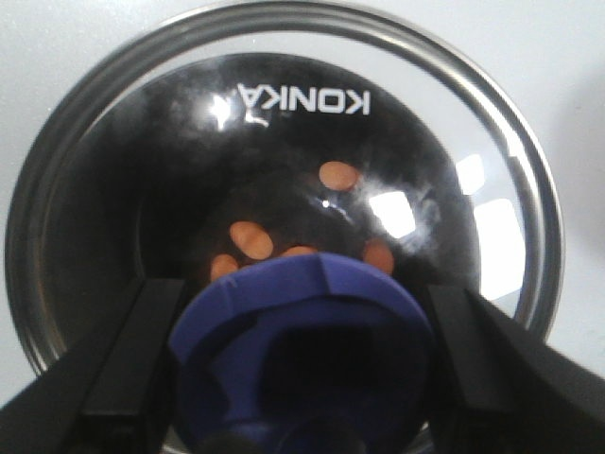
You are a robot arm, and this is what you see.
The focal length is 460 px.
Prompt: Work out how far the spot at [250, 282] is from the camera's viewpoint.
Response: 6.4 cm

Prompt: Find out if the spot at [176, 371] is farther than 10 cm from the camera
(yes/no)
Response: No

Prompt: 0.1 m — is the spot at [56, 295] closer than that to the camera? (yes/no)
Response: No

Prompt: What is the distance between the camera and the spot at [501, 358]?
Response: 6.3 cm

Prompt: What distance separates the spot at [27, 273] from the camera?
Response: 11.8 cm

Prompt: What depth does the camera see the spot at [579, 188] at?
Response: 28.1 cm

